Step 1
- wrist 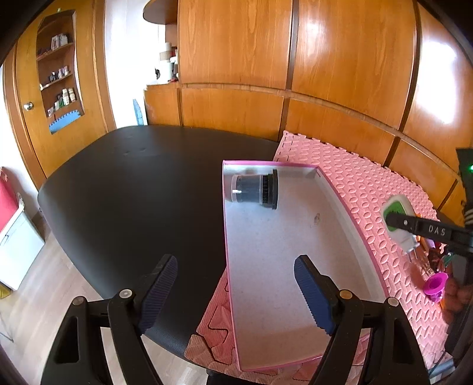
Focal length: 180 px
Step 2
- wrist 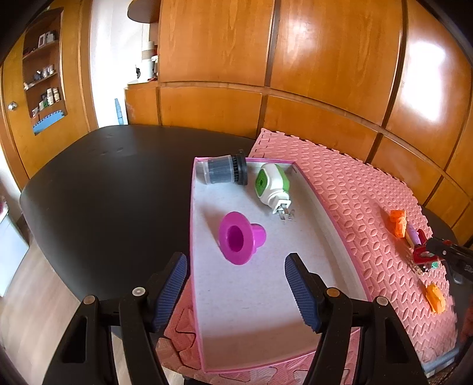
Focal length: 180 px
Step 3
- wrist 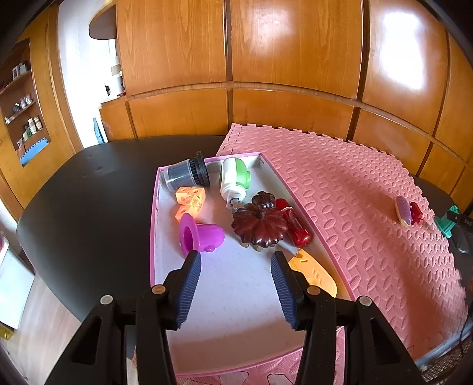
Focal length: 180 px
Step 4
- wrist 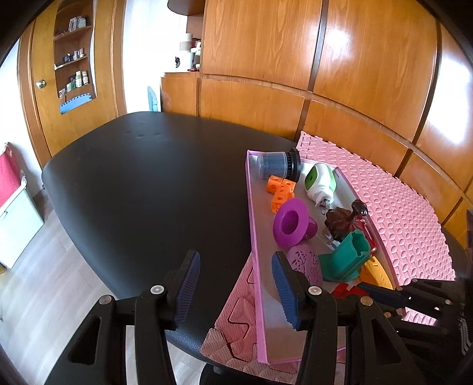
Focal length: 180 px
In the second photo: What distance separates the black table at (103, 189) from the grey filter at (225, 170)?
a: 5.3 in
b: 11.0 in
b
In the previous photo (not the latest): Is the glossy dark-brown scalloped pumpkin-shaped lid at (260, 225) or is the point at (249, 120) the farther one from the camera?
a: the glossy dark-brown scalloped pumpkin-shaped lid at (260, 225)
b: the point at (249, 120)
b
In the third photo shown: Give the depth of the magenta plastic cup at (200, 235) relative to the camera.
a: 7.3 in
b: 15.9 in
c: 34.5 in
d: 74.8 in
a
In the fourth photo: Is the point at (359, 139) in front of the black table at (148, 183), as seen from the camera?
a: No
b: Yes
a
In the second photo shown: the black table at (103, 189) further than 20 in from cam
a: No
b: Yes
a
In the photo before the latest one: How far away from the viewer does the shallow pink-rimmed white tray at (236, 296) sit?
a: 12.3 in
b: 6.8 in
b
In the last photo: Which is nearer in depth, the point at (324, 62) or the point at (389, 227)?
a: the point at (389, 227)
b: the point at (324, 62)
a
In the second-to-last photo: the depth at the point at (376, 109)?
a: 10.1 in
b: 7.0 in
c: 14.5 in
c
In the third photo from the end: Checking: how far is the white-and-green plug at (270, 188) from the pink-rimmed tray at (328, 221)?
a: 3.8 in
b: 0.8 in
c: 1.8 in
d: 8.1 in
a
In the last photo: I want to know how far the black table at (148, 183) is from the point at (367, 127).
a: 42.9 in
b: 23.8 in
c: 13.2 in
b
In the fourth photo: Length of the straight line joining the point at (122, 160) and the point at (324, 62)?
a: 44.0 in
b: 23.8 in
b
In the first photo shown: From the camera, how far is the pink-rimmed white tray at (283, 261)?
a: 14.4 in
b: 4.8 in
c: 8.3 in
c
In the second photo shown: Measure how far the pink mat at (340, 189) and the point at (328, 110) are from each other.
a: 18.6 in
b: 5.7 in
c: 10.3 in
c
